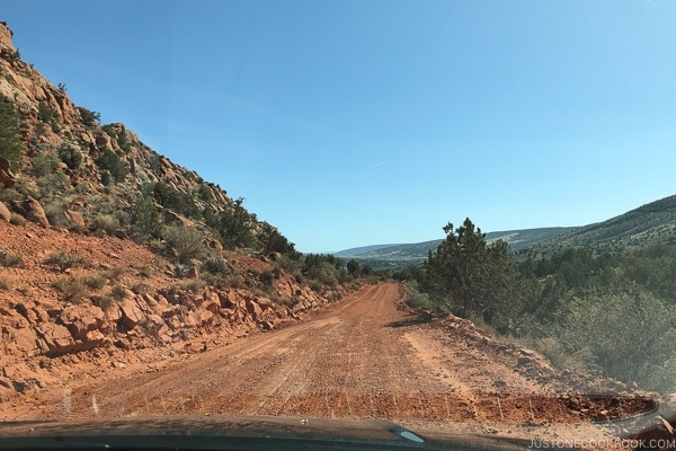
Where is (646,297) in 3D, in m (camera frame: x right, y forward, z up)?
(8.00, 12.34, -1.86)

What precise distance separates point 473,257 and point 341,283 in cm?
2702

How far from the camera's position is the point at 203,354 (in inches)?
613

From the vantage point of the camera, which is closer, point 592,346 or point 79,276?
point 592,346

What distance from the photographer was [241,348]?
54.1 feet

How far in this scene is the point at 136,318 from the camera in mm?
14906

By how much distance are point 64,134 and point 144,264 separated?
19412mm

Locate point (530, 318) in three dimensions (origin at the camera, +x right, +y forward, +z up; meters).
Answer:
(11.82, 29.23, -5.72)

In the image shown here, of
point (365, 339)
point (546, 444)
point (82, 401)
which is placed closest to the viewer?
point (546, 444)

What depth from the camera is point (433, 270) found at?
101 feet

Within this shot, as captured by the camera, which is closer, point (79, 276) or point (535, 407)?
point (535, 407)

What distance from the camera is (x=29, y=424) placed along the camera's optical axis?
596 cm

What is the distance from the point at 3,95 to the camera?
26984 mm

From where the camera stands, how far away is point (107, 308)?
14.0 m

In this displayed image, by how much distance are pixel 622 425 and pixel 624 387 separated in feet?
7.25

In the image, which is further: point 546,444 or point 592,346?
point 592,346

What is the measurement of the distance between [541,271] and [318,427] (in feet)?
195

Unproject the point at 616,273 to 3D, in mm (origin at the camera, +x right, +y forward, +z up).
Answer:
(21032, 35844, -3611)

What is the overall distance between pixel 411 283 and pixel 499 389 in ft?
172

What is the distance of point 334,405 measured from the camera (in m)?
8.77

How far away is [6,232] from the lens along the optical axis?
50.9ft

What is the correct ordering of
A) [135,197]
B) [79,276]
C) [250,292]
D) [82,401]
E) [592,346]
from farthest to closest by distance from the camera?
[135,197], [250,292], [79,276], [592,346], [82,401]

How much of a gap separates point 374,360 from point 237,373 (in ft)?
12.6
